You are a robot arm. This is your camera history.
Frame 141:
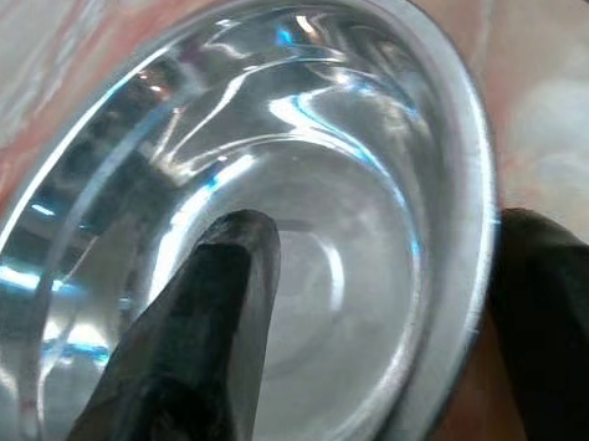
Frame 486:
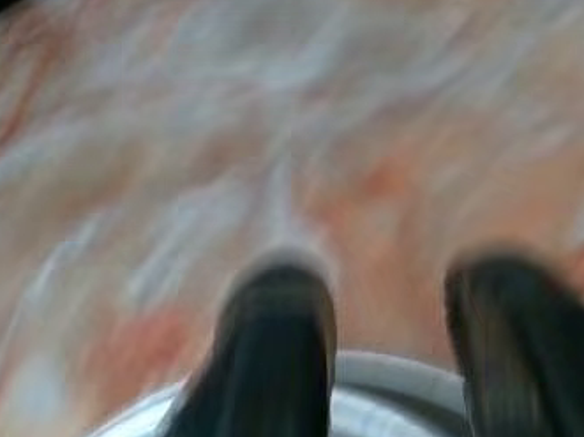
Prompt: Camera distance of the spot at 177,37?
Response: Around 19.4 inches.

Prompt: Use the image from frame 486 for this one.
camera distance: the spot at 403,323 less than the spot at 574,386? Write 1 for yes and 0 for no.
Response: 0

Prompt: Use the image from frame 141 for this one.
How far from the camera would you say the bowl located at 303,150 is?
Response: Close to 5.9 inches.

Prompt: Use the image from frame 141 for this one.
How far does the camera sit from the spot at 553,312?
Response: It's about 2.8 inches away.

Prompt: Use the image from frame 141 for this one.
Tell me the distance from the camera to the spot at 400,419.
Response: It's 2.5 inches away.

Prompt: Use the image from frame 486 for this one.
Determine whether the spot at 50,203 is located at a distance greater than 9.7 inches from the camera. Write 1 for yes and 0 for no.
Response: 1

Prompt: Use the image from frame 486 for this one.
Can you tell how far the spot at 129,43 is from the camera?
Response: It's about 20.6 inches away.

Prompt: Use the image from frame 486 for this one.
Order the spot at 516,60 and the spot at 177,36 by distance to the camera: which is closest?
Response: Looks like the spot at 516,60.

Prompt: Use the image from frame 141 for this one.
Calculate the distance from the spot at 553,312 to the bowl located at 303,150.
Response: Around 3.6 inches.

